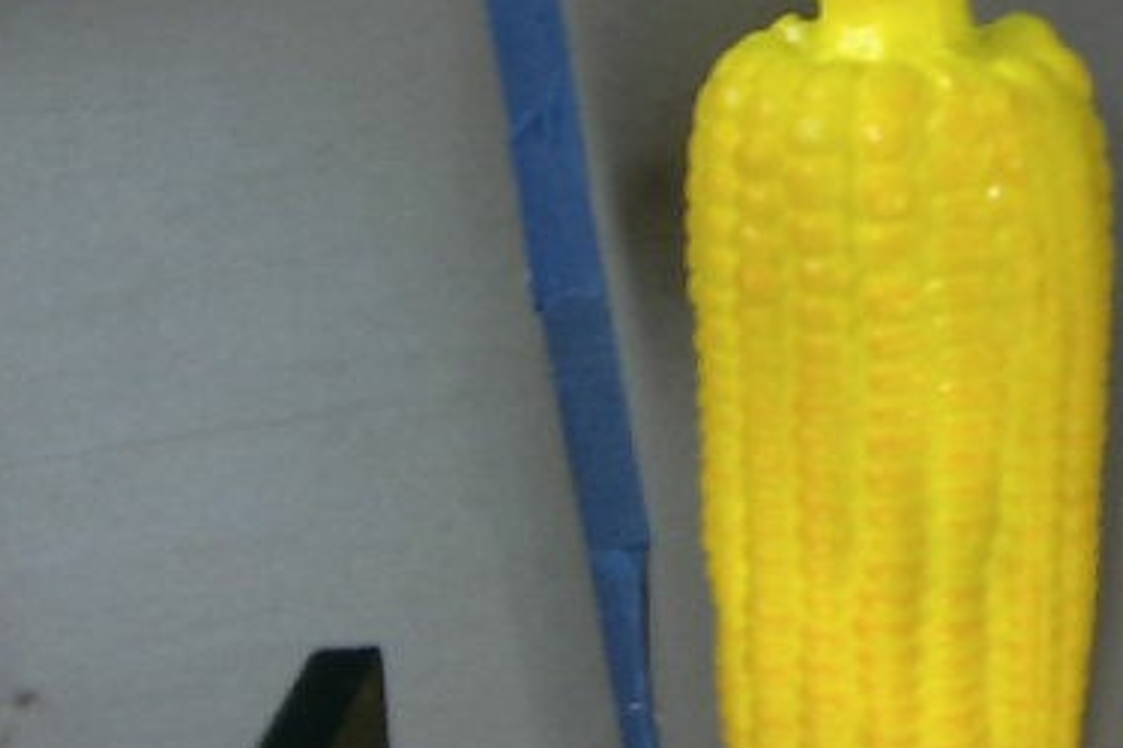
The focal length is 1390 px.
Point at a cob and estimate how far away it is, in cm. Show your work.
Position in the image: (902, 465)
Edge pixels: (699, 418), (1109, 418)
Size in the image = 1109 - 699 = 410 px
True size ~ 5.0 cm
Distance = focal length * true size / size in the image = 1390 * 5.0 / 410 = 17.0 cm
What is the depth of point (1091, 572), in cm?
17.5
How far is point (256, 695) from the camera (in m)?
0.21
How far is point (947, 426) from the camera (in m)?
0.16
